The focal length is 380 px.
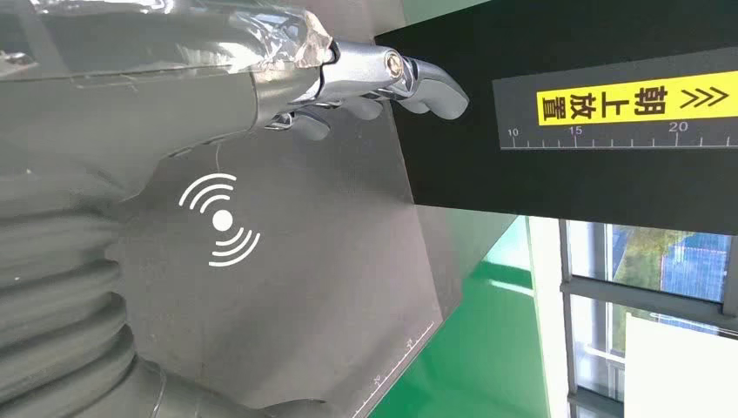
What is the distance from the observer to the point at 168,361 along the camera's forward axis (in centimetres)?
19.3
